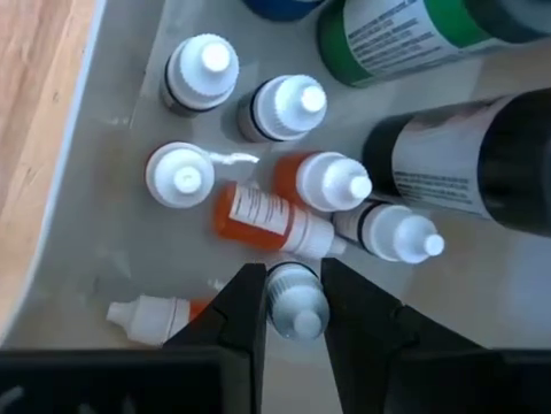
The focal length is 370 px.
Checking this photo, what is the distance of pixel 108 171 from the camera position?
12.1 cm

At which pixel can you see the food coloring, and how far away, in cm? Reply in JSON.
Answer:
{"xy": [284, 219], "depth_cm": 12.6}

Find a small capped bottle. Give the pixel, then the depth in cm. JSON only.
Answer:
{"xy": [296, 303], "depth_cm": 8.5}

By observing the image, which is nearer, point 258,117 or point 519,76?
point 258,117

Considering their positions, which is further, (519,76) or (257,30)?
(519,76)

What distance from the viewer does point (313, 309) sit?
86 mm

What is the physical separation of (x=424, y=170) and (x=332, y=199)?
0.096 ft

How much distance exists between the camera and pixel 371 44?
4.46 inches

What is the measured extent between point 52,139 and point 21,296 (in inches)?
2.09

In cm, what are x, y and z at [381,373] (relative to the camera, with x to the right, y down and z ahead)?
(1.8, 2.8, 6.4)

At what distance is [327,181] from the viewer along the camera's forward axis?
4.23 inches

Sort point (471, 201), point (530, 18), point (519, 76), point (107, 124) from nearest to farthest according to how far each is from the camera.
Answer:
point (530, 18), point (471, 201), point (107, 124), point (519, 76)

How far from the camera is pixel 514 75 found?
0.158 meters

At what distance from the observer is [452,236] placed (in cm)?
15.0

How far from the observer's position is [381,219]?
120 mm

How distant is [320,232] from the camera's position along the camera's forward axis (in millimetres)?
130

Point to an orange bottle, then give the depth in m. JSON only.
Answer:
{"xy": [261, 219], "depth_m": 0.124}

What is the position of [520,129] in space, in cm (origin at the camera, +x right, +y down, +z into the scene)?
(5.5, -1.7, 8.6)

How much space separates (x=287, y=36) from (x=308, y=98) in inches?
1.75

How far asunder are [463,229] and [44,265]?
0.505ft
